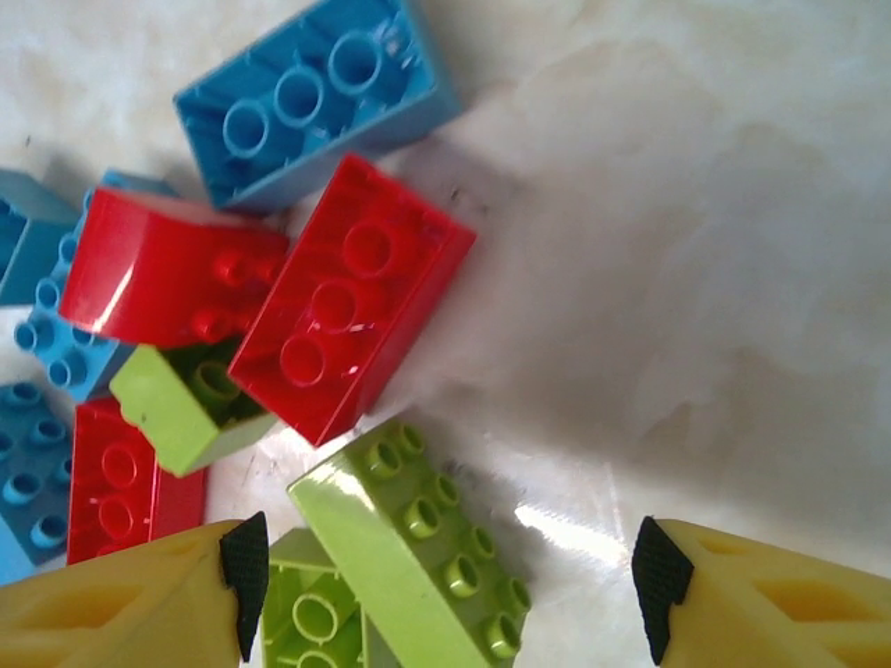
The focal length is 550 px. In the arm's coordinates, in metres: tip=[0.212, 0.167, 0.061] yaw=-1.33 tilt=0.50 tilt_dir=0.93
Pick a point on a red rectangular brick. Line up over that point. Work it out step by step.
Red rectangular brick: at (348, 299)
Spot straight below the gripper: (513, 460)
Error right in the image: about -0.035 m
Error up in the image: about 0.043 m
Image right, in the arm's axes = (cos(yaw), sin(yaw)) = (cos(-1.33), sin(-1.33)) = (0.238, -0.971)
Image up, in the arm's axes = (-sin(yaw), cos(yaw)) = (0.971, 0.238)
Move = error right * image right + error up * image up = -0.035 * (0.238, -0.971) + 0.043 * (0.971, 0.238) = (0.033, 0.044) m
New position = tip + move = (0.212, 0.167) + (0.033, 0.044) = (0.245, 0.211) m
Distance to move = sqrt(0.033^2 + 0.044^2) = 0.055 m
Lined up before the move (within 0.02 m)? 0.055 >= 0.02, so no
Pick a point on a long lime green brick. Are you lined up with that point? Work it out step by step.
Long lime green brick: at (418, 543)
Spot straight below the gripper: (513, 460)
Error right in the image: about -0.015 m
Error up in the image: about -0.013 m
Image right, in the arm's axes = (cos(yaw), sin(yaw)) = (cos(-1.33), sin(-1.33)) = (0.238, -0.971)
Image up, in the arm's axes = (-sin(yaw), cos(yaw)) = (0.971, 0.238)
Move = error right * image right + error up * image up = -0.015 * (0.238, -0.971) + (-0.013) * (0.971, 0.238) = (-0.016, 0.011) m
New position = tip + move = (0.212, 0.167) + (-0.016, 0.011) = (0.196, 0.178) m
Distance to move = sqrt((-0.016)^2 + 0.011^2) = 0.019 m
Lined up (within 0.02 m)? 0.019 < 0.02, so yes
